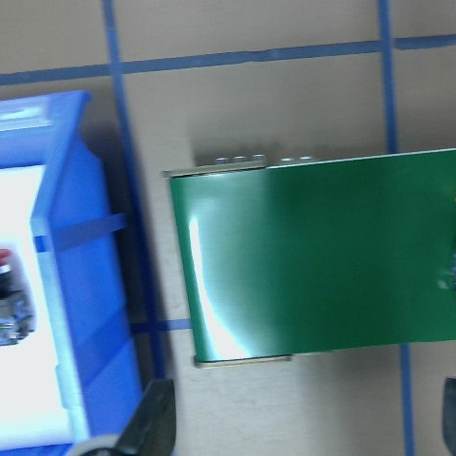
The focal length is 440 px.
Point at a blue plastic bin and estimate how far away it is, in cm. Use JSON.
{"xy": [26, 132], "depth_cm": 33.3}
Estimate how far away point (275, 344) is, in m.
0.354
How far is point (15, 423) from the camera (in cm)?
40.4
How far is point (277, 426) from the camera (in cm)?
43.9
